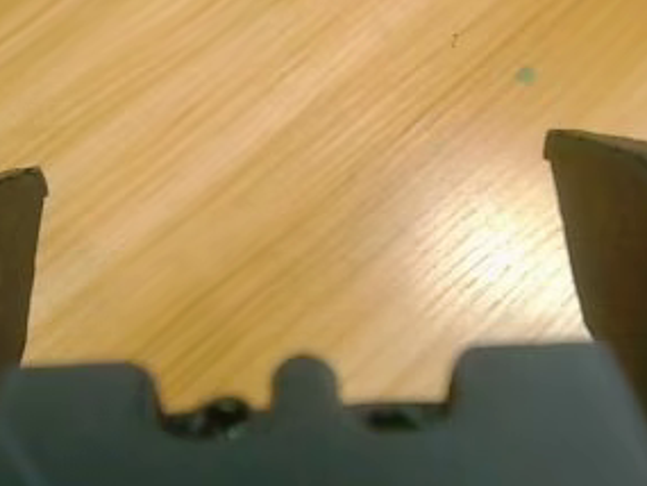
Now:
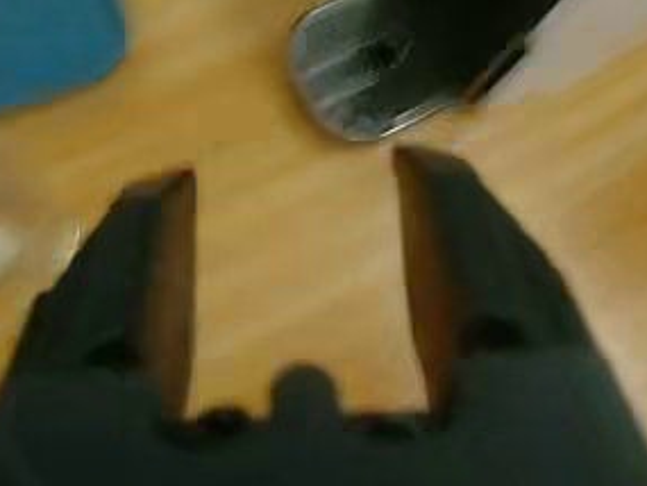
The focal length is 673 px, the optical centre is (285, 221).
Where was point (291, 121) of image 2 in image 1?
out of view
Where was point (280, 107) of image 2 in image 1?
out of view
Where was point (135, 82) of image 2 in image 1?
out of view
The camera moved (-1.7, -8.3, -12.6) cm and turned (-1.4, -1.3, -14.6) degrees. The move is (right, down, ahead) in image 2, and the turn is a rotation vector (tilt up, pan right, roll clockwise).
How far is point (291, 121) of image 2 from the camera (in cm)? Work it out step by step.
In image 1: out of view, so can't triangulate
Depth ≈ 38.7 cm
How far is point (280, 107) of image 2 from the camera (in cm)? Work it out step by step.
In image 1: out of view, so can't triangulate
Depth ≈ 38.8 cm
